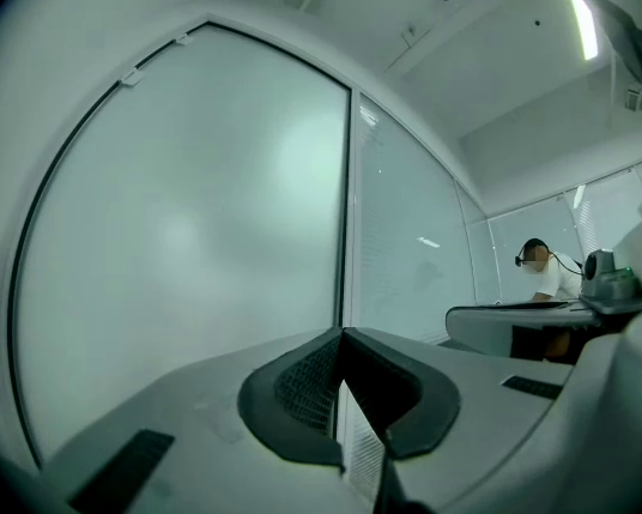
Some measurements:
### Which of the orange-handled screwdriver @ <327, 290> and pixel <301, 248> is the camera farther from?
no orange-handled screwdriver in this image

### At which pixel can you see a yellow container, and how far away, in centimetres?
not in the image

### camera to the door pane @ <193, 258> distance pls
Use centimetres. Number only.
36.2

